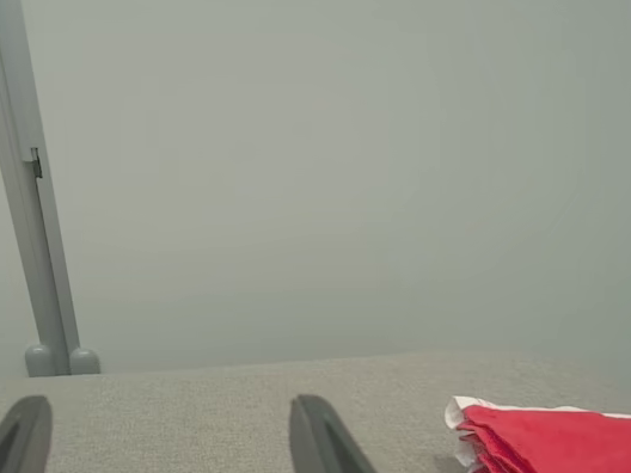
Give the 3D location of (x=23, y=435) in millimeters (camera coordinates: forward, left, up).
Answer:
(80, 44, -30)

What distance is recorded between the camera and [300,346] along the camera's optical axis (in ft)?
2.66

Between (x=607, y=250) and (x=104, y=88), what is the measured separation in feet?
2.11

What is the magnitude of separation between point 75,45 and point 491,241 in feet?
1.78

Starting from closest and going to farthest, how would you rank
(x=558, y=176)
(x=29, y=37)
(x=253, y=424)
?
(x=253, y=424)
(x=29, y=37)
(x=558, y=176)

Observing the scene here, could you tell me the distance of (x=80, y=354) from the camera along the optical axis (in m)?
0.75

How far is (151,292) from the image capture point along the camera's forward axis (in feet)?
2.44

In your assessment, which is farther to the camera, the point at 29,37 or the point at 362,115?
the point at 362,115

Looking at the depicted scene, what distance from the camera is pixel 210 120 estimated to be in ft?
2.28

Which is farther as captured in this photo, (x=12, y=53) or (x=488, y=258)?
(x=488, y=258)

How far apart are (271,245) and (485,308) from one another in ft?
0.97

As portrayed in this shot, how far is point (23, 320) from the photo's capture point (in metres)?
0.73

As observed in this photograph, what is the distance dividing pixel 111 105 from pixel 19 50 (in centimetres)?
11.3

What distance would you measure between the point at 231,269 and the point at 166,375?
0.998 ft

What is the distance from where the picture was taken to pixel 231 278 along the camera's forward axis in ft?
2.49

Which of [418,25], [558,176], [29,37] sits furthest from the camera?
[558,176]

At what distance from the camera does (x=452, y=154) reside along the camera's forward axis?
30.22 inches

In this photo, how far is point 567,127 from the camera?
784mm

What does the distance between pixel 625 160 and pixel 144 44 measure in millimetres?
567

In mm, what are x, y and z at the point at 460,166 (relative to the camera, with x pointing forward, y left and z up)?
(773, -158, 75)

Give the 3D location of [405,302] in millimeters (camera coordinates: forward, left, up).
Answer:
(820, -112, -88)

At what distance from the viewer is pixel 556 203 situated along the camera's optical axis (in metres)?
0.81
